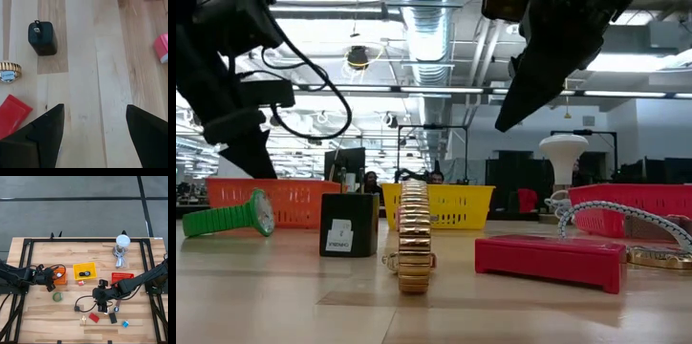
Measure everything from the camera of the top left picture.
Depth-wise, along the approach, the red block at (6, 118) lies in front of the fingers by 2.8 inches.
Depth-wise, along the approach, the black charger block at (41, 38) lies in front of the fingers by 4.3 inches.
The end effector points straight at the black charger block at (41, 38) after shifting 2.4 inches to the left and 1.7 inches up.
The planar move that aligns the end effector with the red block at (6, 118) is 4.2 inches to the left and 2.0 inches down.
